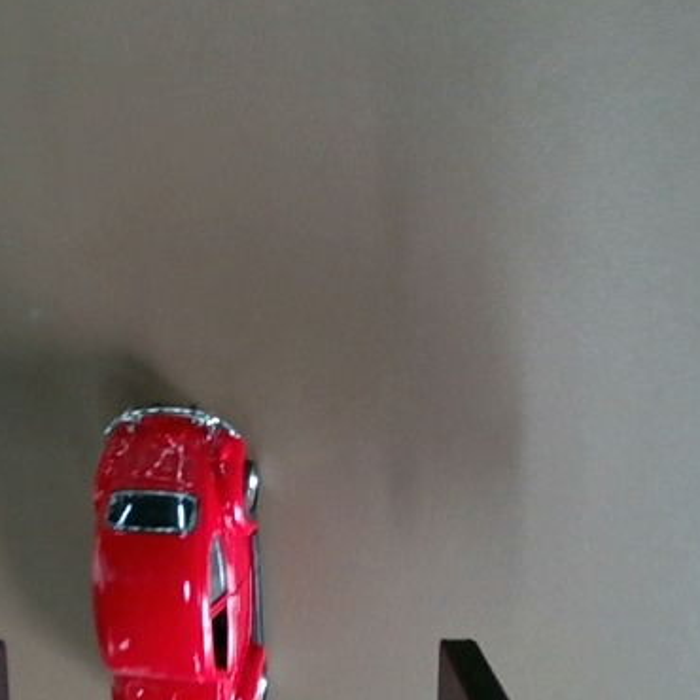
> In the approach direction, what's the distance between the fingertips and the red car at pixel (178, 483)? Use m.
The red car at pixel (178, 483) is 0.03 m ahead.
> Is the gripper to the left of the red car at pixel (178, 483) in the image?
no
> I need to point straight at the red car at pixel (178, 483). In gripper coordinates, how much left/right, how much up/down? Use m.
To center the red car at pixel (178, 483) on the tool axis, the gripper moves 0.01 m left and 0.03 m up.
